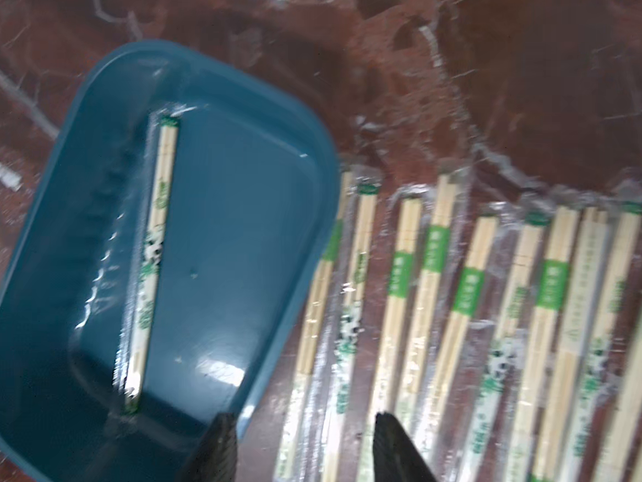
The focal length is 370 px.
<question>Please report the distance between the lens and the green label located at (554,272).</question>
<answer>8.7in</answer>
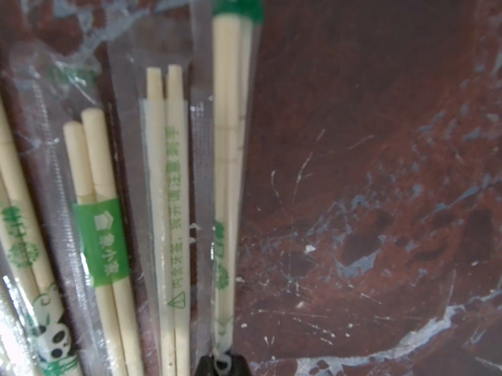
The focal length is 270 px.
<question>Please report the distance between the lens and the green label located at (99,217).</question>
<answer>3.2in</answer>
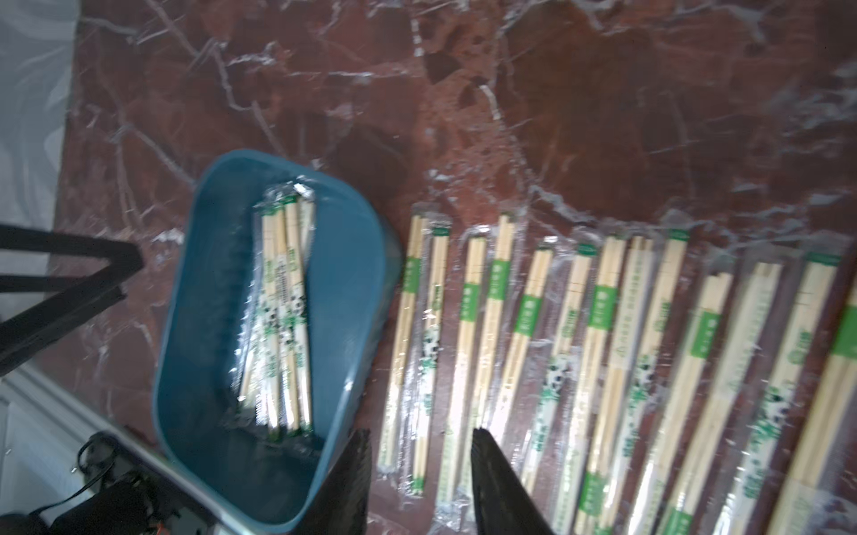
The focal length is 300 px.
<question>Please report the distance between the lens and the green label located at (605,294).</question>
<answer>7.9in</answer>
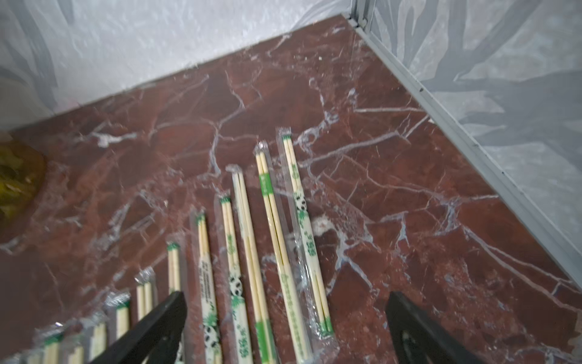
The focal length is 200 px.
<question>Please report the distance between the lens and the green label located at (265,178).</question>
<answer>9.5in</answer>
